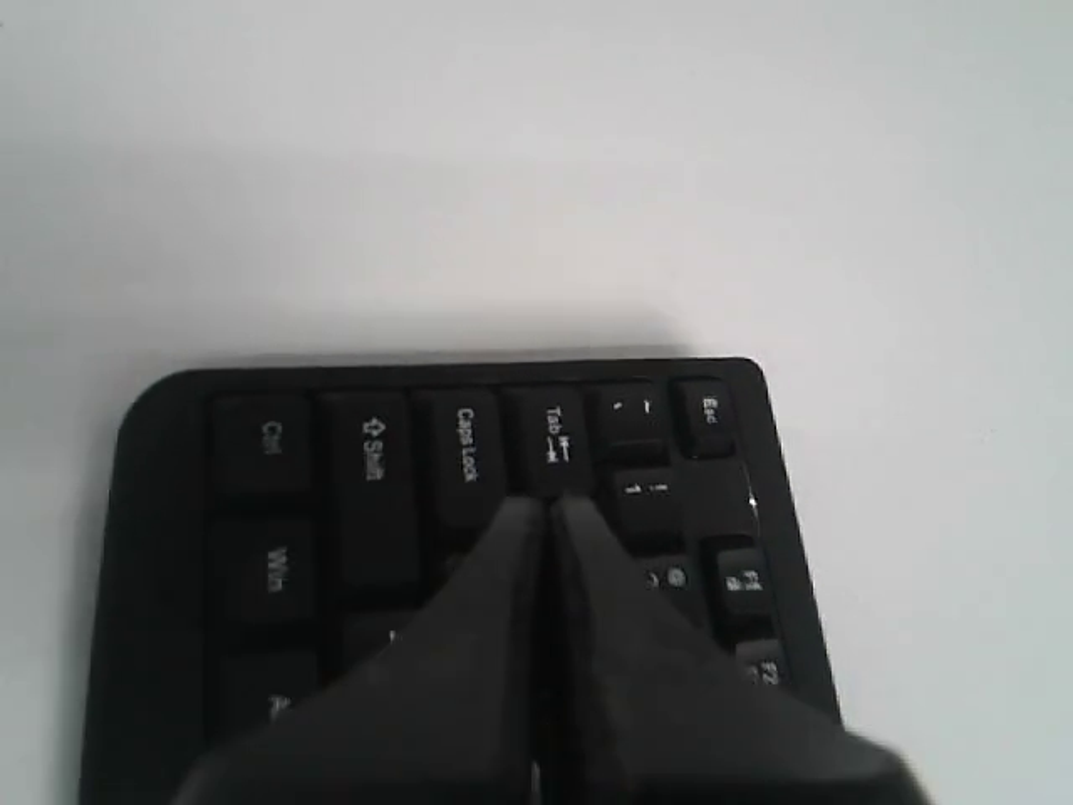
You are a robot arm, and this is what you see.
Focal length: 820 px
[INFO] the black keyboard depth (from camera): 5.9 inches
